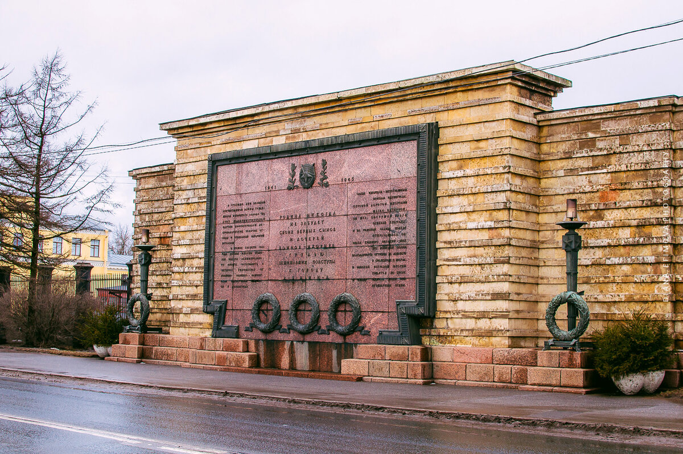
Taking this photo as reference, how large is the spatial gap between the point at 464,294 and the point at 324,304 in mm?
3701

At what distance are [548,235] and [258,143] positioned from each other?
829 cm

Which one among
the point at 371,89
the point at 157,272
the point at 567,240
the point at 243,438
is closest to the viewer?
the point at 243,438

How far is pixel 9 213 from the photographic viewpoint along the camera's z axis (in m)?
31.2

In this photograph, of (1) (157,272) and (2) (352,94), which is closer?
(2) (352,94)

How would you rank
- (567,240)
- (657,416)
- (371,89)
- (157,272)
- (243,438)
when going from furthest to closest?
(157,272), (371,89), (567,240), (657,416), (243,438)

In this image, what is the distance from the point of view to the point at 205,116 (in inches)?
905

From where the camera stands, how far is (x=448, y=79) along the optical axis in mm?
18141

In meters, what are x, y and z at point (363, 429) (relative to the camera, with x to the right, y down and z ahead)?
(0.30, 2.80, 11.14)

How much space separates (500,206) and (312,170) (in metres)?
5.18

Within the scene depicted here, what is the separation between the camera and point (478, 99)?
17859 mm

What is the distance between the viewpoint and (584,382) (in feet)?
50.2

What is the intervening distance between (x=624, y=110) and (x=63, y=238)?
24.6 meters

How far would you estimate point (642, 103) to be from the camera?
16.8 m

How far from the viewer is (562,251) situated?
57.6 feet

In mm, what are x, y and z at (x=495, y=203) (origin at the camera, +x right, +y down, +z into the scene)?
(3296, -493, 17250)

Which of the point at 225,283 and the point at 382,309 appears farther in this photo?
the point at 225,283

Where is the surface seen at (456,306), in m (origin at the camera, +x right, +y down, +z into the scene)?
(2.53, 1.74, 17.67)

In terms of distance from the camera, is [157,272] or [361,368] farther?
[157,272]

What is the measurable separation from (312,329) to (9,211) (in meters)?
16.9

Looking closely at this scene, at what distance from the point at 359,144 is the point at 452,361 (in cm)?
560

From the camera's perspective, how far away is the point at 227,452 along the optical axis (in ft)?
29.6

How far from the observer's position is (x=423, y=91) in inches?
736
